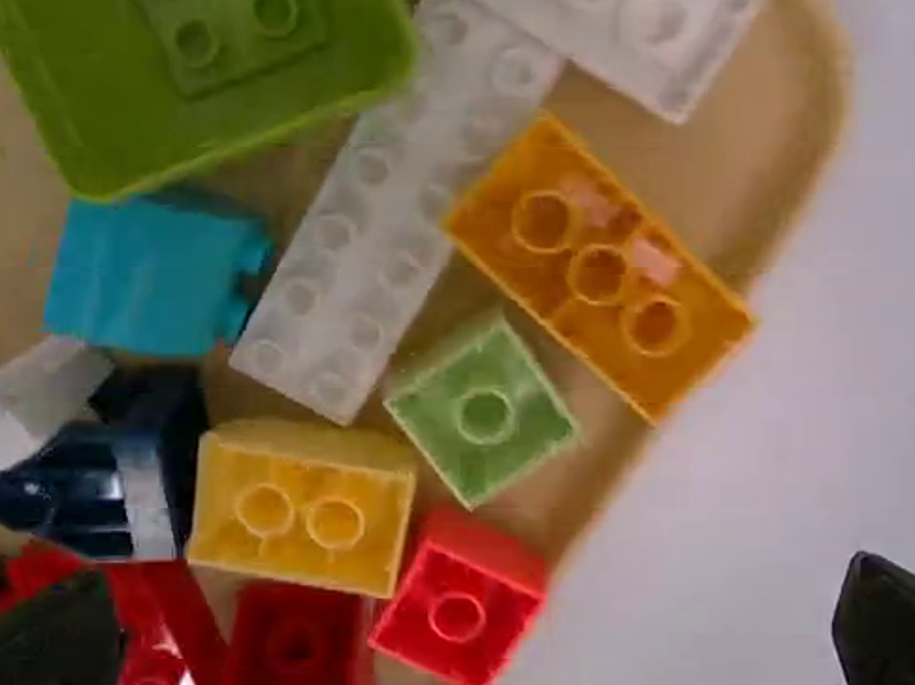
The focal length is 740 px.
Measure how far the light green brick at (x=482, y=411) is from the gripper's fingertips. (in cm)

7.0

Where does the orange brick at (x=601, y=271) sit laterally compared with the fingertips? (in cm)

2.6 to the right

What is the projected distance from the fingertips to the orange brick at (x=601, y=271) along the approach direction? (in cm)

7.5

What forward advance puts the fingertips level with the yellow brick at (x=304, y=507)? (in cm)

6.2

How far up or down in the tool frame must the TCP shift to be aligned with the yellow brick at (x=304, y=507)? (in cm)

3.6 down

